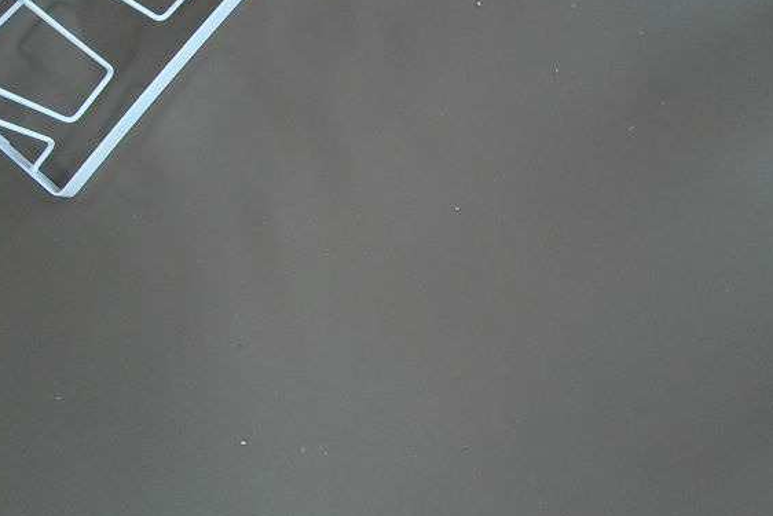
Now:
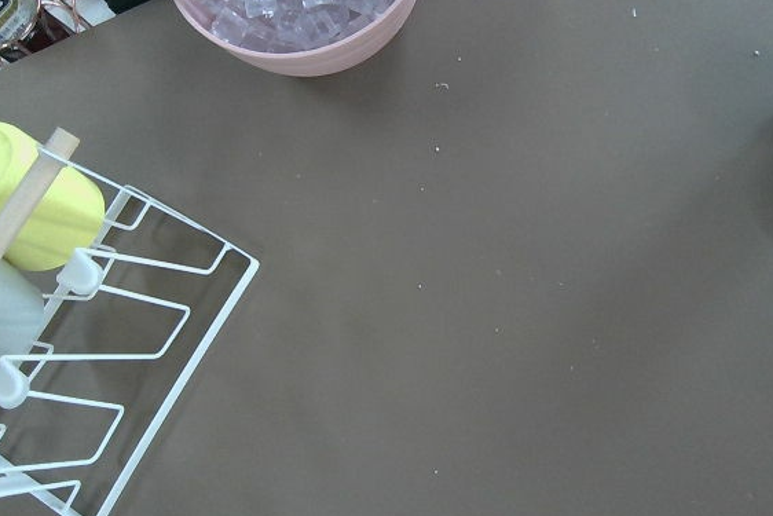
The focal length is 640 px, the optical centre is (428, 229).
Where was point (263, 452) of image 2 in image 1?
[267, 150]
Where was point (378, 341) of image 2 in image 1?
[419, 56]
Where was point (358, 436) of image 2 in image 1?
[376, 155]
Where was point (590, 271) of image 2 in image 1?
[678, 26]
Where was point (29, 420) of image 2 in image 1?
[0, 66]
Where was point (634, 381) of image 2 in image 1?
[695, 156]
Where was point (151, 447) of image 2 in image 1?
[140, 122]
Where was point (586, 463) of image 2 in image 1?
[621, 229]
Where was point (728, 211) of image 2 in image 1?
out of view
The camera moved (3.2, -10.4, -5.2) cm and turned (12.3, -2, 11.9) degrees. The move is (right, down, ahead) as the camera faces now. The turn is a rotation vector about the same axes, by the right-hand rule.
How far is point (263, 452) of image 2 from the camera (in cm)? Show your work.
Match in image 1: (267, 150)
Lens distortion: small
With the camera's turn undone = (267, 150) rotated by (-12.3, 2, -11.9) degrees = (292, 320)
Parallax in y = 320 - 452 = -132 px
Pixels from centre = 320 - 229 = 91 px
Depth = (focal length * move down - pixels from centre * move ahead) / parallax = (640 * (-10.4) - 91 * (-5.2)) / (-132) = (-6656 - (-473.2)) / (-132) = -6182.8 / (-132) = 46.8 cm
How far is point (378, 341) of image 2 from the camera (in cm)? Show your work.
Match in image 1: (419, 56)
Lens distortion: small
With the camera's turn undone = (419, 56) rotated by (-12.3, 2, -11.9) degrees = (421, 200)
Parallax in y = 200 - 341 = -141 px
Pixels from centre = 200 - 229 = -29 px
Depth = (focal length * move down - pixels from centre * move ahead) / parallax = (640 * (-10.4) - (-29) * (-5.2)) / (-141) = (-6656 - 150.8) / (-141) = -6806.8 / (-141) = 48.3 cm
